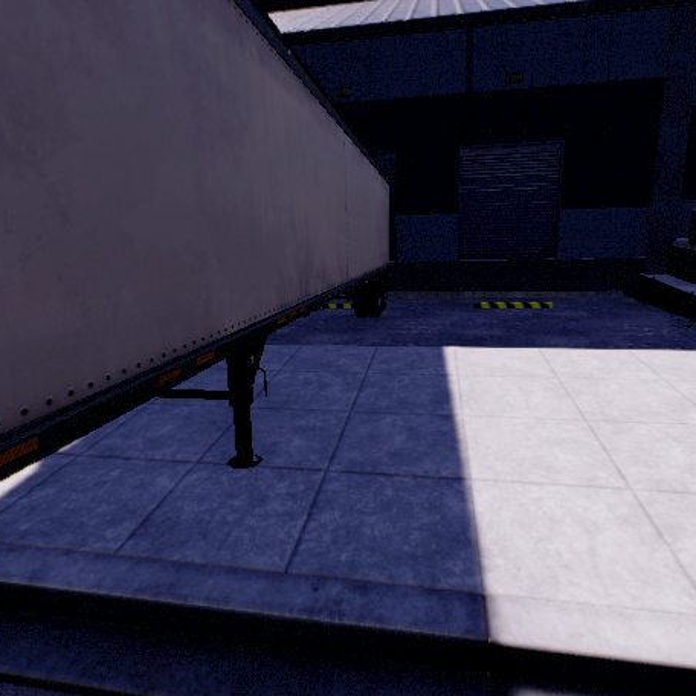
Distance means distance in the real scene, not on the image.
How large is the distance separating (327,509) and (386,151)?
13316mm

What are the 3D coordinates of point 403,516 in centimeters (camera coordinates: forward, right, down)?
(379, 42, 126)

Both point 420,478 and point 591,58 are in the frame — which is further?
point 591,58

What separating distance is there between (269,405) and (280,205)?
239 centimetres

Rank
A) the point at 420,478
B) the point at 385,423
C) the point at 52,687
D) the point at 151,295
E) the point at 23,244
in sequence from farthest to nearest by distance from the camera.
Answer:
the point at 385,423 > the point at 420,478 > the point at 52,687 > the point at 151,295 > the point at 23,244

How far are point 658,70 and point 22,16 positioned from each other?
16.3 metres

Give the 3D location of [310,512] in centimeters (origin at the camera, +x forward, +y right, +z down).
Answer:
(389, -29, 126)

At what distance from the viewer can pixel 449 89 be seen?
14.1 metres

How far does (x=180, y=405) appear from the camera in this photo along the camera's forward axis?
5.97 m

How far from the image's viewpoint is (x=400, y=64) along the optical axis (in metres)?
14.1

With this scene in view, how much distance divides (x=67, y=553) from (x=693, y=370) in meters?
7.17

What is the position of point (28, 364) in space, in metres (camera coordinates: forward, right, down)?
(1.85, -1.22, 0.06)

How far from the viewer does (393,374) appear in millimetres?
6681

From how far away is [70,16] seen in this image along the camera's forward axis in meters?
1.97

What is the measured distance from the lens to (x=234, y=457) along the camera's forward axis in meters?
4.71

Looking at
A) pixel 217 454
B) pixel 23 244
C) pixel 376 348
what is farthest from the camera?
pixel 376 348

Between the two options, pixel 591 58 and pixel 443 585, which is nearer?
pixel 443 585

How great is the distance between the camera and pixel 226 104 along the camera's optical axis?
3471mm

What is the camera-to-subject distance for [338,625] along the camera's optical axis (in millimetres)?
2885

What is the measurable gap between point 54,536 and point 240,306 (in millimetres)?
2193

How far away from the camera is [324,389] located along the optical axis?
6256 mm

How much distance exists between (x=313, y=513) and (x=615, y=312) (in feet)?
40.0

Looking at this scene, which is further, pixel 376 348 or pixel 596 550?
pixel 376 348
